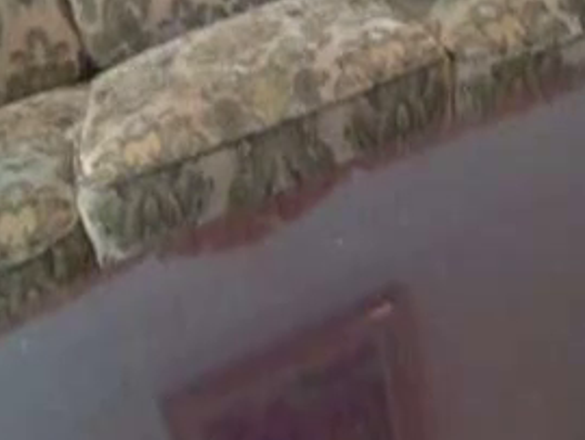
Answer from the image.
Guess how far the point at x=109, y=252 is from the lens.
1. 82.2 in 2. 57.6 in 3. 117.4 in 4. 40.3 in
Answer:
4
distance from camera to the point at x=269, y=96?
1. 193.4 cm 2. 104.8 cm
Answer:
2
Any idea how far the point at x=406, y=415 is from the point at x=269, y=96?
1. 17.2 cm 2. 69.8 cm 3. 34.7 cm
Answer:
2
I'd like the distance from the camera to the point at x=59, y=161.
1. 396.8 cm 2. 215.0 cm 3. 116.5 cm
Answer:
3
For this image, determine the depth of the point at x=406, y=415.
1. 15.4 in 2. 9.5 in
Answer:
1
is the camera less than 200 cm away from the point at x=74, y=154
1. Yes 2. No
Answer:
1
